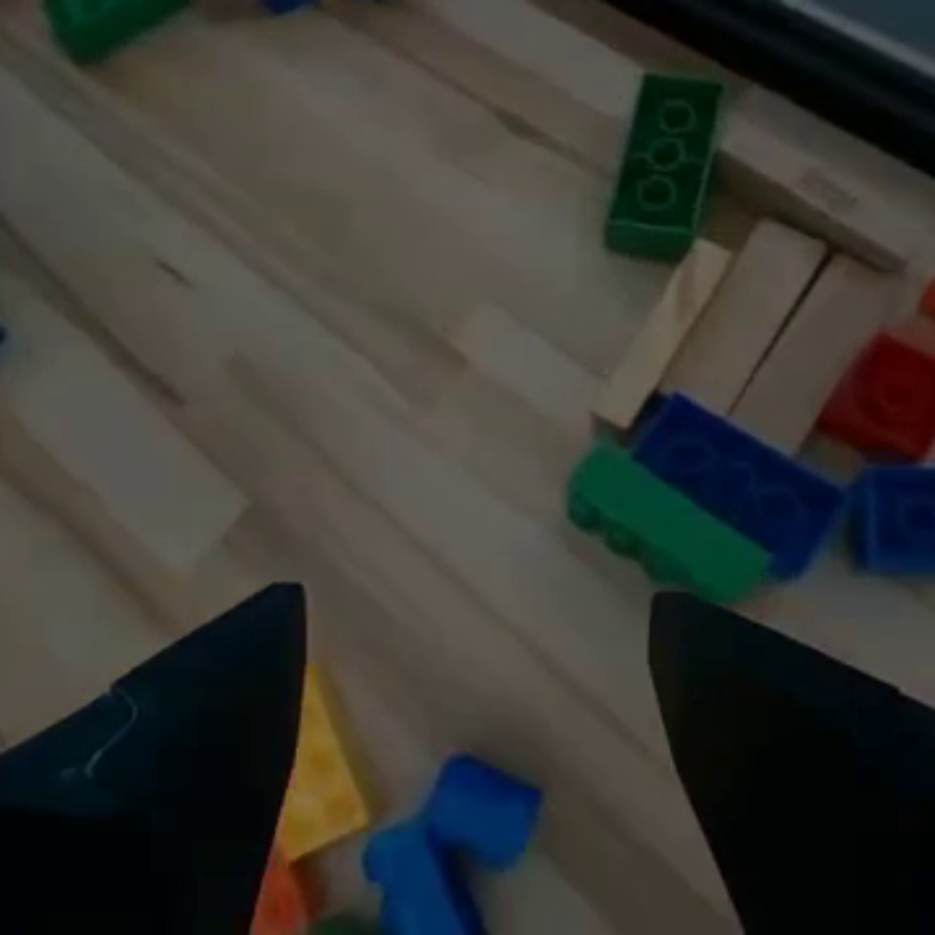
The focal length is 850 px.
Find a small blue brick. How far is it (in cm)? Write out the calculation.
Location: (749, 484)
Opposite edges: (649, 425), (822, 541)
Size in the image = sqrt((822 - 649)^2 + (541 - 425)^2) = 208 px
Real size: about 6.4 cm
Depth = focal length * real size / size in the image = 850 * 6.4 / 208 = 26.2 cm
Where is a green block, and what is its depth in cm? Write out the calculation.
Location: (627, 507)
Opposite edges: (577, 471), (749, 592)
Size in the image = sqrt((749 - 577)^2 + (592 - 471)^2) = 210 px
Real size: about 6.4 cm
Depth = focal length * real size / size in the image = 850 * 6.4 / 210 = 25.9 cm
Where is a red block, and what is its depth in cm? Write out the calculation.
Location: (894, 403)
Opposite edges: (868, 454), (919, 352)
Size in the image = sqrt((919 - 868)^2 + (454 - 352)^2) = 114 px
Real size: about 3.6 cm
Depth = focal length * real size / size in the image = 850 * 3.6 / 114 = 26.8 cm
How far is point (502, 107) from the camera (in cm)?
34.9
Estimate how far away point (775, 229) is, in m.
0.297
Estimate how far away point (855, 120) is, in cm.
30.7
